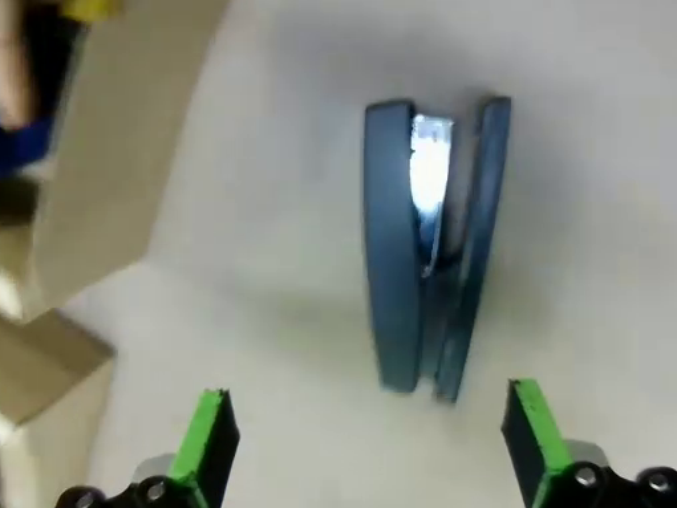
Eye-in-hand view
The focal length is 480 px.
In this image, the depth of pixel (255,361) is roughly 23.0 cm.
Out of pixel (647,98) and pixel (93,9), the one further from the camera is pixel (647,98).
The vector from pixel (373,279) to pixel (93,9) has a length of 13.4 cm.
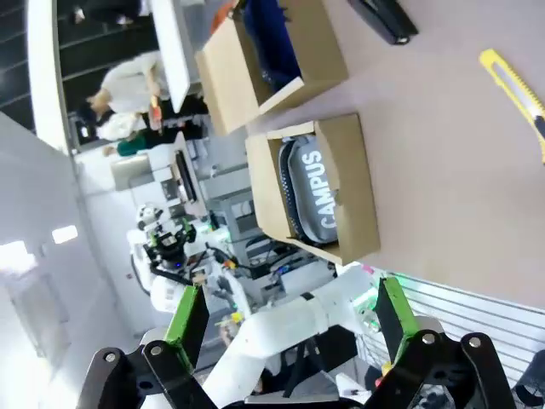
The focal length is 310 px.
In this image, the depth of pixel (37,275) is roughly 241.0 cm.
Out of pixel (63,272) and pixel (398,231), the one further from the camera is pixel (63,272).
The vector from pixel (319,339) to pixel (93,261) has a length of 415.7 cm.
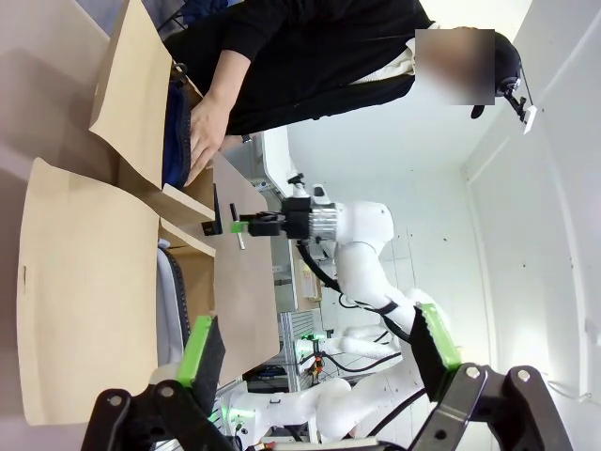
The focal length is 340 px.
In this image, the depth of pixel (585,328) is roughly 144.9 cm.
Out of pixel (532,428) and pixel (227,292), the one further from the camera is pixel (227,292).
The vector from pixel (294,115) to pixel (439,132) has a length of 245.4 cm.
